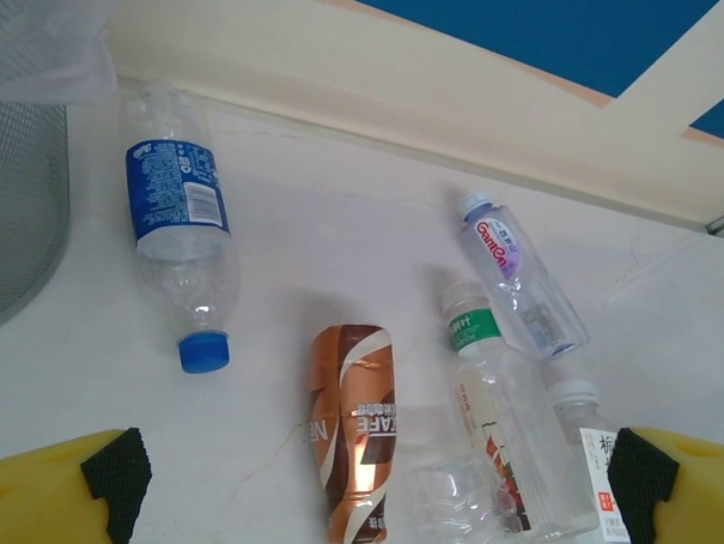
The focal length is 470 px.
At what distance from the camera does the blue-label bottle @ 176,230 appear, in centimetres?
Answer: The camera is 31.8 centimetres from the blue-label bottle @ 176,230.
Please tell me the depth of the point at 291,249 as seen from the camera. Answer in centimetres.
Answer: The point at 291,249 sits about 40.7 centimetres away.
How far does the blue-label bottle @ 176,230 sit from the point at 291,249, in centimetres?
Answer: Roughly 11.0 centimetres.
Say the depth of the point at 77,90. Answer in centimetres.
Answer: Somewhere near 20.2 centimetres.
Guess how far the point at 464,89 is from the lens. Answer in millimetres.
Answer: Approximately 493 millimetres.
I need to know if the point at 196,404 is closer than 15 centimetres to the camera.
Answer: no
